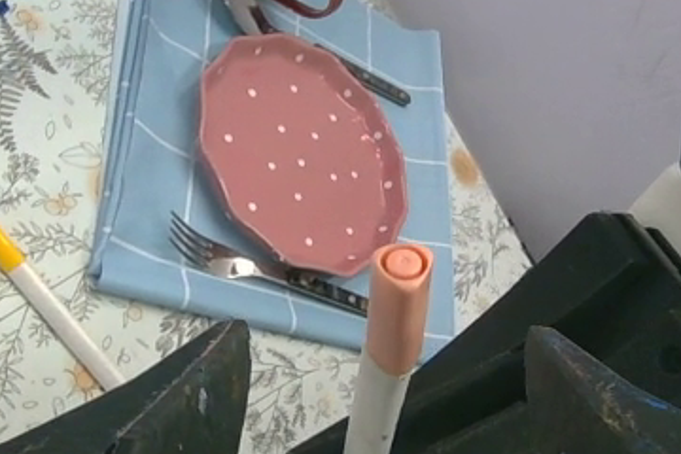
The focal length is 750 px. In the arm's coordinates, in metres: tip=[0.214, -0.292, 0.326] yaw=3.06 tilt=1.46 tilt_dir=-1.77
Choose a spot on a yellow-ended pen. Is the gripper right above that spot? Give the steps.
Yellow-ended pen: pixel (0, 248)
Spot straight below the gripper: (385, 340)
Error right in the image ≈ -0.007 m
Error up in the image ≈ 0.138 m
Image right, in the arm's axes = (cos(yaw), sin(yaw)) = (cos(3.06), sin(3.06)) = (-0.997, 0.082)
Image up, in the arm's axes = (-sin(yaw), cos(yaw)) = (-0.082, -0.997)
Move = error right × image right + error up × image up = -0.007 × (-0.997, 0.082) + 0.138 × (-0.082, -0.997) = (-0.004, -0.138) m
Goal = tip + move = (0.214, -0.292) + (-0.004, -0.138) = (0.210, -0.430) m
Distance to move = √((-0.004)² + (-0.138)²) = 0.138 m
Lined up (within 0.02 m)? 0.138 ≥ 0.02, so no
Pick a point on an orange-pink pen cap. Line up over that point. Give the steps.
Orange-pink pen cap: pixel (400, 273)
Spot straight below the gripper: (385, 340)
Error right in the image ≈ -0.005 m (as if seen from straight overhead; perspective puts the point's pixel right of the landing spot)
Error up in the image ≈ 0.010 m
Image right, in the arm's axes = (cos(yaw), sin(yaw)) = (cos(3.06), sin(3.06)) = (-0.997, 0.082)
Image up, in the arm's axes = (-sin(yaw), cos(yaw)) = (-0.082, -0.997)
Move = error right × image right + error up × image up = -0.005 × (-0.997, 0.082) + 0.010 × (-0.082, -0.997) = (0.004, -0.010) m
Goal = tip + move = (0.214, -0.292) + (0.004, -0.010) = (0.218, -0.302) m
Distance to move = √(0.004² + (-0.010)²) = 0.011 m
Lined up before the move (within 0.02 m)? 0.011 < 0.02, so yes
